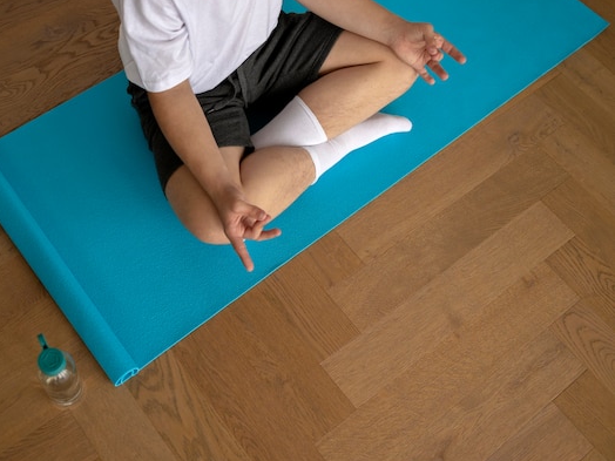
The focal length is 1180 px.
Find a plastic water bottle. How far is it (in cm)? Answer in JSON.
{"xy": [59, 374], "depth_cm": 228.5}
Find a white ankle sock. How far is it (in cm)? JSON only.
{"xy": [355, 140], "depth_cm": 253.9}
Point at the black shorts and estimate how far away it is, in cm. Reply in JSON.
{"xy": [250, 88], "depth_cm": 246.2}
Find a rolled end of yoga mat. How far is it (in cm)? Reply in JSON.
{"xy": [46, 262], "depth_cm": 241.1}
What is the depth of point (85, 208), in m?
2.515
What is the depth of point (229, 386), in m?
2.376
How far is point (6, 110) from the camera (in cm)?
264.0
